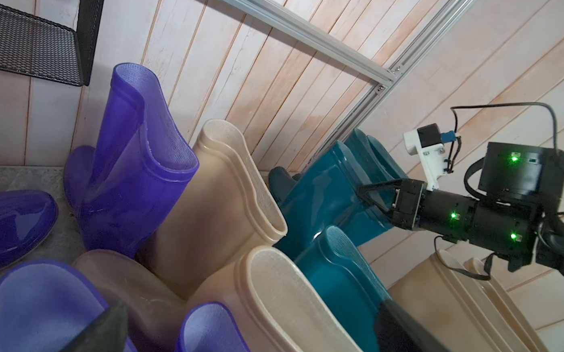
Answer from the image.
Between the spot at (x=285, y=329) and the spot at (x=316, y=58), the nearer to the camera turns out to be the spot at (x=285, y=329).
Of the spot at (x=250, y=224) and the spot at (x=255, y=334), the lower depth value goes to the spot at (x=255, y=334).
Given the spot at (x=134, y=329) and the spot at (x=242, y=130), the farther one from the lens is the spot at (x=242, y=130).
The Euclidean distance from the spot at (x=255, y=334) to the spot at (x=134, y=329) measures 18.3 centimeters.
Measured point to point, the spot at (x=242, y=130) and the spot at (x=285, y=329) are 51.0 centimeters apart.
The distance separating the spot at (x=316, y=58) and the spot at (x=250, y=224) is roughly 44.2 centimeters.
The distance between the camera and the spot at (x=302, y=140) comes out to 81.3 centimeters.
